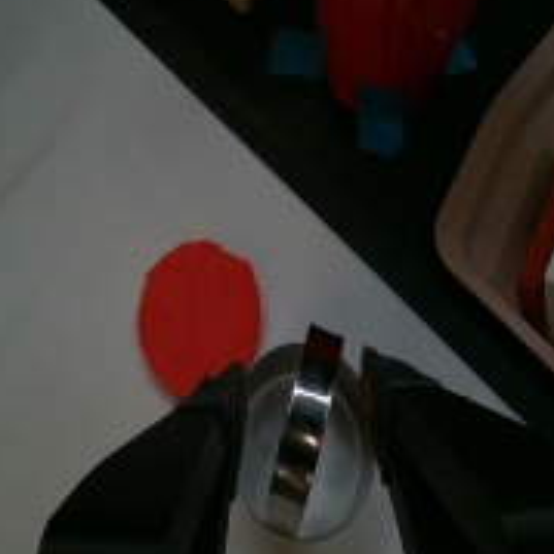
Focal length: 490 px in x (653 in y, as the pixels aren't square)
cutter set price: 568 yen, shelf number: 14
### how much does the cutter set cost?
the cutter set costs 568 yen.

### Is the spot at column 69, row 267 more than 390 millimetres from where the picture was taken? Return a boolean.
False

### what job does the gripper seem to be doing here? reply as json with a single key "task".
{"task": "using a round metal cutter near a flat piece of red dough-like material"}

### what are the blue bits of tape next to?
they're next to the red container at the top, on the dark surface.

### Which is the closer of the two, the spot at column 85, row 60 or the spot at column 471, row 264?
The spot at column 471, row 264

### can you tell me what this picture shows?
a dim view from above of a black gripper at a round metal ring with a strip across it, beside a flat red dough-like piece on a white surface, with a red container, blue tape and part of a tan tray near the top and right.

